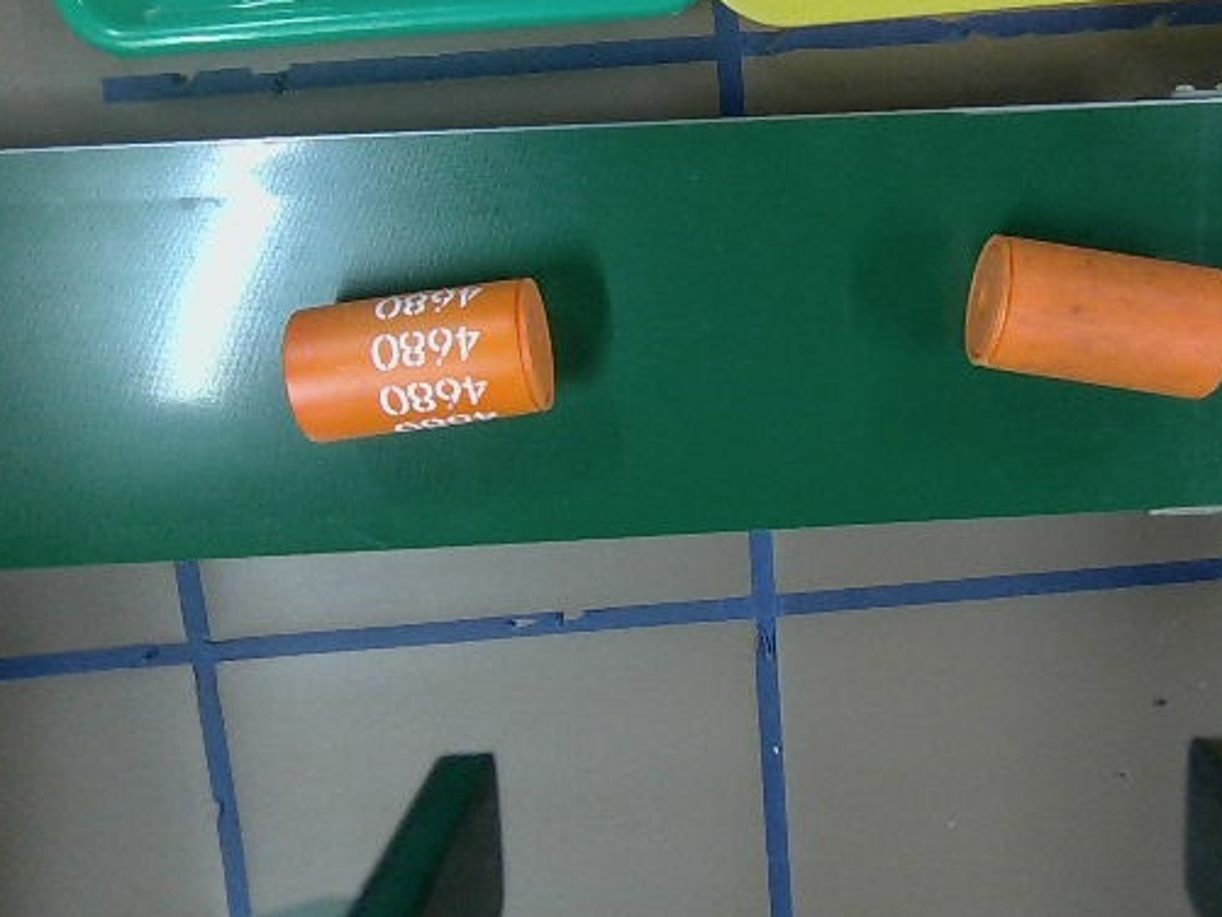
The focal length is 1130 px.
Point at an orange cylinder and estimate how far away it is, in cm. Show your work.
Position in the image: (1064, 313)
Opposite edges: (1093, 384), (1113, 254)
Size in the image = √((1113 - 1093)² + (384 - 254)²) = 132 px
Physical size ≈ 4.5 cm
Distance = focal length · physical size / size in the image = 1130 · 4.5 / 132 = 38.5 cm
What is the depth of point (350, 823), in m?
0.51
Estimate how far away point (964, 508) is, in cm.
41.9
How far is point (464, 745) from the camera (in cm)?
50.6
